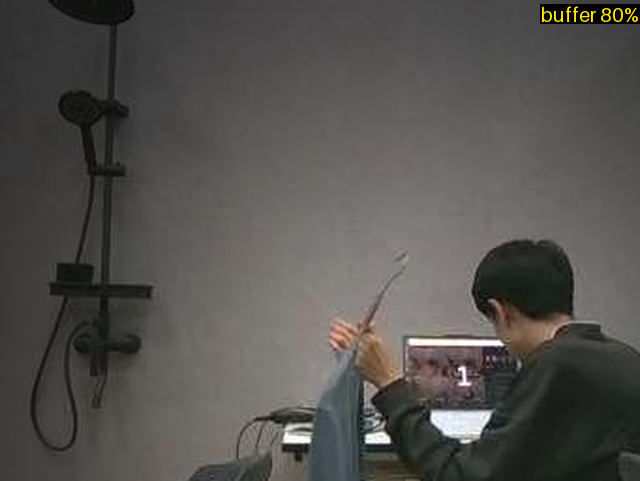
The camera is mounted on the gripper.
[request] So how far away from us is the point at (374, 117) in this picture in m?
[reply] 2.35 m
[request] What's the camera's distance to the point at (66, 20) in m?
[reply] 2.38 m
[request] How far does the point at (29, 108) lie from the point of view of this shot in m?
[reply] 2.36 m
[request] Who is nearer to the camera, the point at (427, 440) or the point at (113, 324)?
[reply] the point at (427, 440)
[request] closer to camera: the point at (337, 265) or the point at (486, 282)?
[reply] the point at (486, 282)
